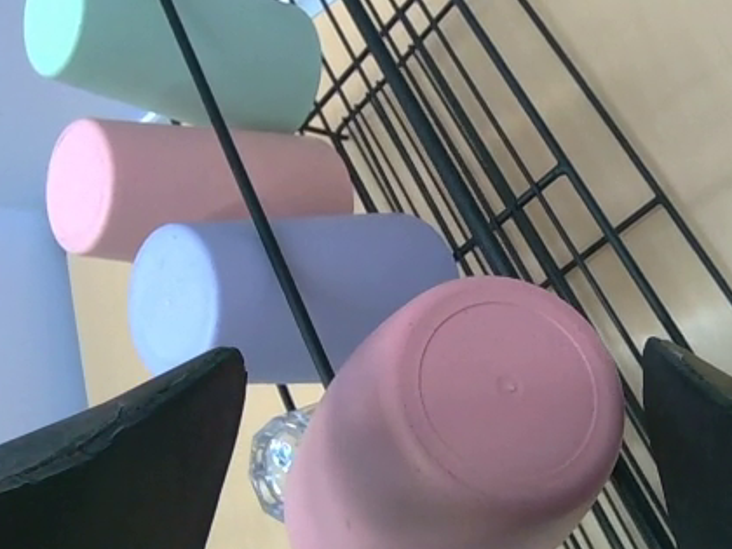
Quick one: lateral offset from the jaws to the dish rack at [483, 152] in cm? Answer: right 2.0
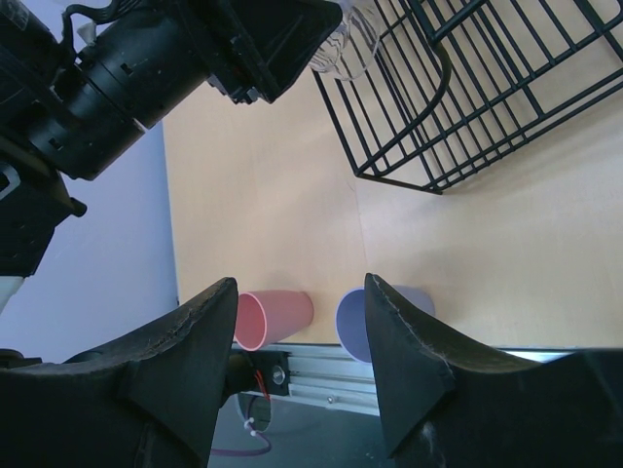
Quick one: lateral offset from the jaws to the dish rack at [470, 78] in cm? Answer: right 17.4
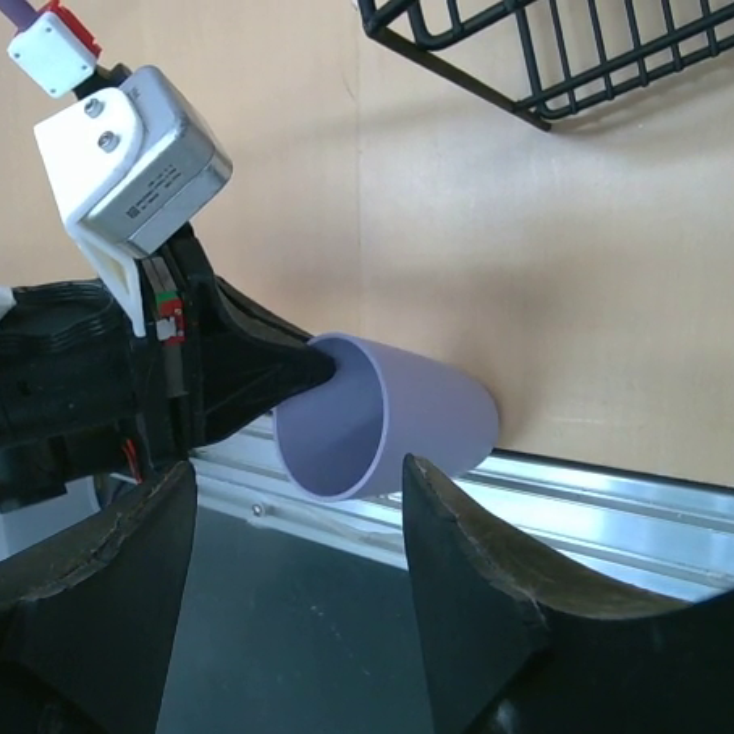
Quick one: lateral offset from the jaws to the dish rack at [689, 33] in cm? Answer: right 15.0
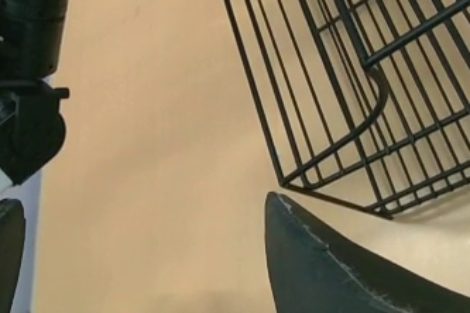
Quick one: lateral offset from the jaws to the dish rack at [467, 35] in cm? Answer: right 27.2
